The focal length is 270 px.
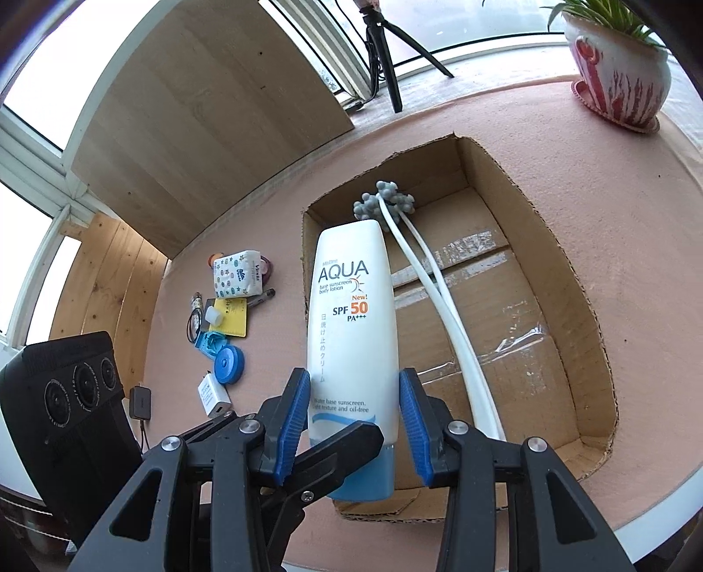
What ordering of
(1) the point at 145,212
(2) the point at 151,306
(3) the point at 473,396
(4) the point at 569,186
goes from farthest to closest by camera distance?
(2) the point at 151,306, (1) the point at 145,212, (4) the point at 569,186, (3) the point at 473,396

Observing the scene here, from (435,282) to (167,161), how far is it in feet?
1.752

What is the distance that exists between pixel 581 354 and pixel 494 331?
0.236ft

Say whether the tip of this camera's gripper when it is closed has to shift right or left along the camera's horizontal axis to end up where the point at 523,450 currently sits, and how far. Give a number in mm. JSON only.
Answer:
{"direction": "right", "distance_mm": 52}

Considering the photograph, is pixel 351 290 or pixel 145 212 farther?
pixel 145 212

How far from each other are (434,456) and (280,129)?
486 millimetres

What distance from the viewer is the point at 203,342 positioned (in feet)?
1.190

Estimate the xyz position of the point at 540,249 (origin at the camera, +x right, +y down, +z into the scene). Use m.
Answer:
(0.124, -0.037, 0.145)

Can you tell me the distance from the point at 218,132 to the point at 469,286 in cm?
46.9

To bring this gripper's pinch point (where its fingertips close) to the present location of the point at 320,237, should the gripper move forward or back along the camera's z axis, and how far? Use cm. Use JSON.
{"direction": "forward", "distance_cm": 2.2}

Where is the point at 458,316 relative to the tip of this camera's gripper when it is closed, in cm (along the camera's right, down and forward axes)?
(7.6, -2.9, 5.7)

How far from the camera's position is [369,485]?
0.336 feet

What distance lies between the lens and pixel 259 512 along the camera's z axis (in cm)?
4.9

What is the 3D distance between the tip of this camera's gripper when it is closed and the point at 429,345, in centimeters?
9.5

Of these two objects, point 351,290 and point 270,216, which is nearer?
point 351,290

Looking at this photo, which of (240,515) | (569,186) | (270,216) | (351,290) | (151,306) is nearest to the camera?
(240,515)

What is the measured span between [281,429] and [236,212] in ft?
1.634

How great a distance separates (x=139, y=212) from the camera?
46.3 centimetres

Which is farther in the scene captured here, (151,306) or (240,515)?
(151,306)

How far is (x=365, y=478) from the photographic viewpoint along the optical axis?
10.3 centimetres

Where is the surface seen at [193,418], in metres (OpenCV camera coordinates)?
(-0.235, 0.167, 0.326)

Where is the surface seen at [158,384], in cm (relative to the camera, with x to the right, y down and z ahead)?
(-38.0, 15.5, 41.7)

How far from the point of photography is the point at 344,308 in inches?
4.90

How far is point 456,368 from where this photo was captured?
0.606ft

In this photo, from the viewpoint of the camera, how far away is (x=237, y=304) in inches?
13.13

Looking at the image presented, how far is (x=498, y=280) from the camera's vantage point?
192 mm

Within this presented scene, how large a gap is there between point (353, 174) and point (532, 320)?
0.283 m
